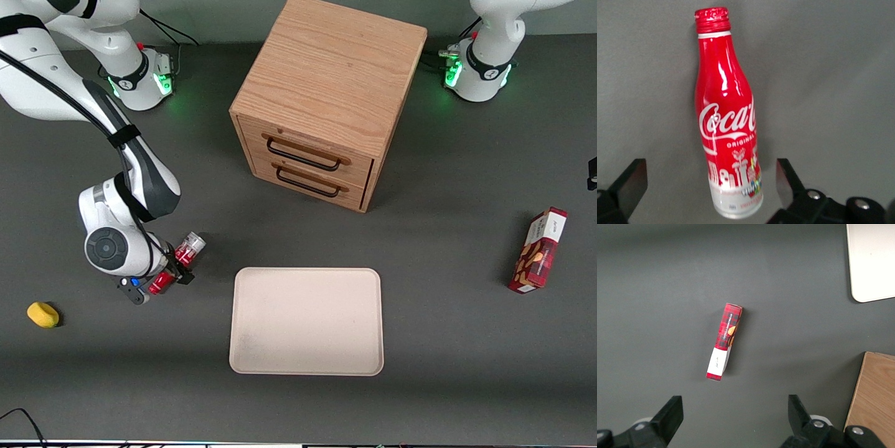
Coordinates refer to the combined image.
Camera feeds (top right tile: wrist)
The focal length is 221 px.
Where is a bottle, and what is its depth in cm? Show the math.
Pixel: (726, 122)
Opposite edges: (696, 117), (754, 109)
Apparent size = sqrt((754 - 696)^2 + (117 - 109)^2) = 59 px
Real size ≈ 4.7 cm
Distance = focal length * real size / apparent size = 221 * 4.7 / 59 = 17.6 cm
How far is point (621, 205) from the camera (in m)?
0.106
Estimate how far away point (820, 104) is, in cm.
23.6
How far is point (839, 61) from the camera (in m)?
0.227
